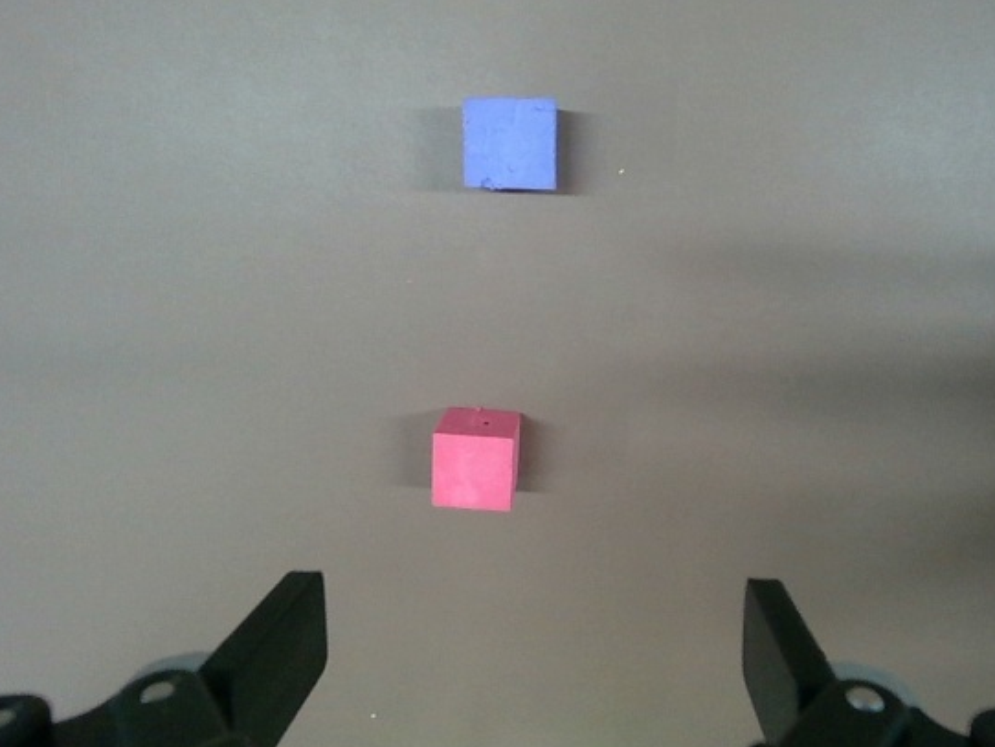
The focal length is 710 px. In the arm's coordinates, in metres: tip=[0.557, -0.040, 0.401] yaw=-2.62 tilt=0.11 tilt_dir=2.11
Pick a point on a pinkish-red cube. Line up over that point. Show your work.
Pinkish-red cube: pixel (476, 463)
Where the gripper would land: (566, 328)
Gap right in the image ≈ -0.068 m
Gap up in the image ≈ -0.091 m
Image right, in the arm's axes = (cos(yaw), sin(yaw)) = (cos(-2.62), sin(-2.62)) = (-0.867, -0.498)
Image up, in the arm's axes = (-sin(yaw), cos(yaw)) = (0.498, -0.867)
Move = gap right · image right + gap up · image up = -0.068 · (-0.867, -0.498) + (-0.091) · (0.498, -0.867) = (0.014, 0.113) m
New position = tip + move = (0.557, -0.040) + (0.014, 0.113) = (0.571, 0.073) m
Length of the move = √(0.014² + 0.113²) = 0.114 m
Already lined up (within 0.02 m)? 0.114 ≥ 0.02, so no
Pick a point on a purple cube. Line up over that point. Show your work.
Purple cube: pixel (511, 142)
Where the gripper would land: (566, 328)
Gap right in the image ≈ -0.032 m
Gap up in the image ≈ 0.139 m
Image right, in the arm's axes = (cos(yaw), sin(yaw)) = (cos(-2.62), sin(-2.62)) = (-0.867, -0.498)
Image up, in the arm's axes = (-sin(yaw), cos(yaw)) = (0.498, -0.867)
Move = gap right · image right + gap up · image up = -0.032 · (-0.867, -0.498) + 0.139 · (0.498, -0.867) = (0.097, -0.105) m
New position = tip + move = (0.557, -0.040) + (0.097, -0.105) = (0.654, -0.145) m
Length of the move = √(0.097² + (-0.105)²) = 0.143 m
Already lined up (within 0.02 m)? 0.143 ≥ 0.02, so no
